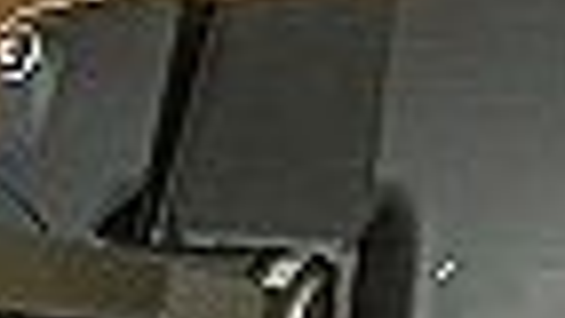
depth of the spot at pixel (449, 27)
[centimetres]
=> Roughly 49.9 centimetres.
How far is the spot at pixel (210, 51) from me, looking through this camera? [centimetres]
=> 63.2 centimetres from the camera.
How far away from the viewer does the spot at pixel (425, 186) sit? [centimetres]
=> That's 46.9 centimetres.
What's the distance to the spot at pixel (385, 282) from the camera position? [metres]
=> 0.457 metres from the camera.
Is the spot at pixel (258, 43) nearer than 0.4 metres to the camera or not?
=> no
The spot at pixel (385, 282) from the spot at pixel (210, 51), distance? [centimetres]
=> Roughly 27.7 centimetres.
